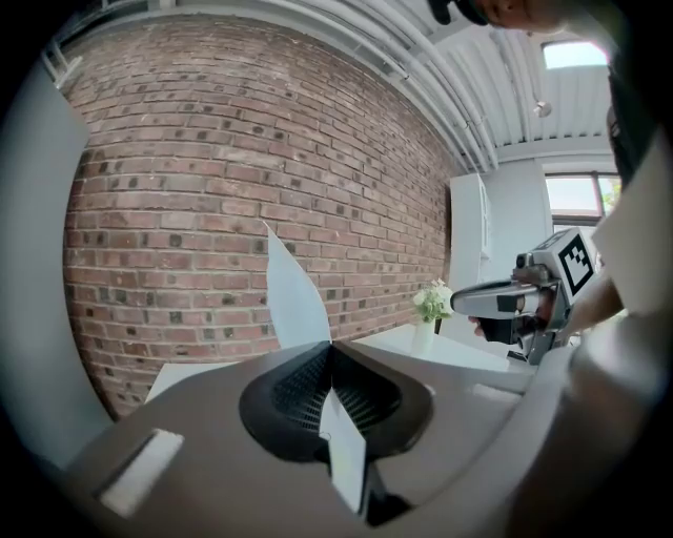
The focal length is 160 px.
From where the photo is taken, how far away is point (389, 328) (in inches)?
35.20

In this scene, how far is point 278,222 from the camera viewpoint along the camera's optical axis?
510 mm

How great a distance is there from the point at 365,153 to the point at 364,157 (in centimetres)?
2.3

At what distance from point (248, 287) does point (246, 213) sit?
23.8 cm

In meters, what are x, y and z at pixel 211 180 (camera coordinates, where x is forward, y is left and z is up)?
(0.383, 0.378, 0.269)

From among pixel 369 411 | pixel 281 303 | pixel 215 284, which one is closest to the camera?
pixel 369 411

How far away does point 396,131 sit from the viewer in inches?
31.91

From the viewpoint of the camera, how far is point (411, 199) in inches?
35.79

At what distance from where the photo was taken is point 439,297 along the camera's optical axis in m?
0.44

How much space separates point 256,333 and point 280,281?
0.48 metres

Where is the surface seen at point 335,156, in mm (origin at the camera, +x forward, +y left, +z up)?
(601, -9, 478)

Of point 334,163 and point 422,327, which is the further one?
point 334,163

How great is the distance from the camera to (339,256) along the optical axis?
2.141 ft

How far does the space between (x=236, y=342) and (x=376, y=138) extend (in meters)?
1.16

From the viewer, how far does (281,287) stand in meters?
0.13

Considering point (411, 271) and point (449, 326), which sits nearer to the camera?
point (411, 271)

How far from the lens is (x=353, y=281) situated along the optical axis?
706 mm

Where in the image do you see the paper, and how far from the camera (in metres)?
(294,296), 0.131 metres
